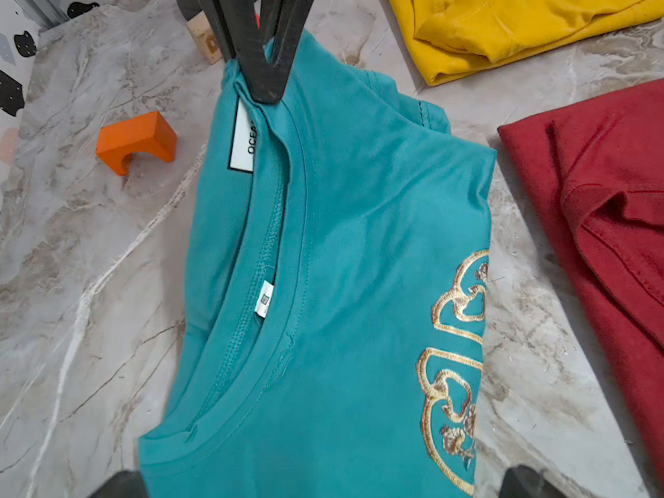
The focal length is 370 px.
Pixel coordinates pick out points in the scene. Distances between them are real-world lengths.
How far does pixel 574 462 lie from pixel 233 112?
0.225 m

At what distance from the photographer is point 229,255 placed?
0.195 metres

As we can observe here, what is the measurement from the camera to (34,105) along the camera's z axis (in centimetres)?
43.4

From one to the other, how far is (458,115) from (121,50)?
390mm

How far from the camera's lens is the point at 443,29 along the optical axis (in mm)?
300

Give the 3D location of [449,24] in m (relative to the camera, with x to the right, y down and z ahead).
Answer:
(0.090, -0.159, 0.298)

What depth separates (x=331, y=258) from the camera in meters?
0.233

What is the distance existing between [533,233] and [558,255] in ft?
0.068

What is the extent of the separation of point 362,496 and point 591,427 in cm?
11.8

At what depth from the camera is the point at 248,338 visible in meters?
0.209

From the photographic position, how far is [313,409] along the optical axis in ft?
0.659

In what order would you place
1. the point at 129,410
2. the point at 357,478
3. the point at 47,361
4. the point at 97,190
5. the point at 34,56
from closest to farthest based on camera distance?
the point at 357,478 → the point at 129,410 → the point at 47,361 → the point at 97,190 → the point at 34,56

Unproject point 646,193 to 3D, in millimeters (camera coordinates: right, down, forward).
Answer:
(174, -28, 212)

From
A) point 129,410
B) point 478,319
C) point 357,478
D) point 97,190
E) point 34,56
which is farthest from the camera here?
point 34,56

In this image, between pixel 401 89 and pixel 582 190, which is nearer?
pixel 582 190

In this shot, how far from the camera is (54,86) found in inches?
17.40

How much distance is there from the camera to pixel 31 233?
0.341 meters

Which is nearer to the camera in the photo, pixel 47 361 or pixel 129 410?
pixel 129 410

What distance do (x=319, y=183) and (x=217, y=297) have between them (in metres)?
0.083

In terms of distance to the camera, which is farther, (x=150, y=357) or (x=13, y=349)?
(x=13, y=349)

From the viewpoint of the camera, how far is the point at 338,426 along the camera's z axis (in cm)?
19.4

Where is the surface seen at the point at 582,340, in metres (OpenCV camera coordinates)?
(0.135, 0.047, 0.202)

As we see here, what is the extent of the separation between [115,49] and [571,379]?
53.1cm
